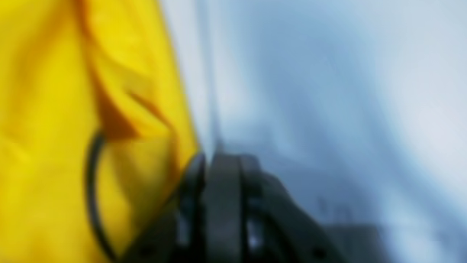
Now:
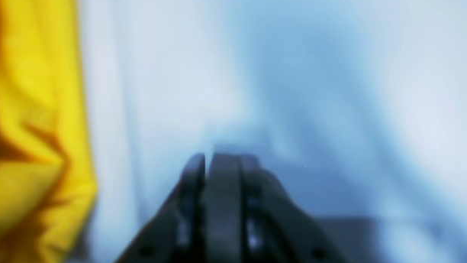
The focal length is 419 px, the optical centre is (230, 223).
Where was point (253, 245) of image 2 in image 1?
on the gripper
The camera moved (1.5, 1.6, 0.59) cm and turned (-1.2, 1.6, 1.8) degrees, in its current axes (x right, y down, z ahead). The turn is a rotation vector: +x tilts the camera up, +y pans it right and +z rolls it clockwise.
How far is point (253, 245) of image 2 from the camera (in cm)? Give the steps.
Same point in image 1: it moves with the camera, so can't triangulate
Estimated depth ≈ 9.3 cm
